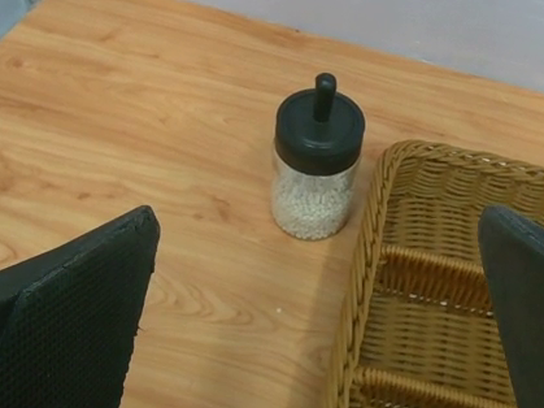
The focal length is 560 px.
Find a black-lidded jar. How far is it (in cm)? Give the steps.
Pixel: (321, 118)
Endpoints: (275, 152), (358, 160)
Size in pixels = √((358 - 275)² + (160 - 152)²) = 83 px
Real size ≈ 5.7 cm
Depth = focal length · real size / size in pixels = 560 · 5.7 / 83 = 38.5 cm
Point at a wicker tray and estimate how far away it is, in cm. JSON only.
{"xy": [420, 394], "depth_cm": 32.3}
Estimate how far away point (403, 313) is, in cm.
40.7
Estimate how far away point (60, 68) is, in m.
0.546
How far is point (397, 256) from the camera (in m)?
0.380
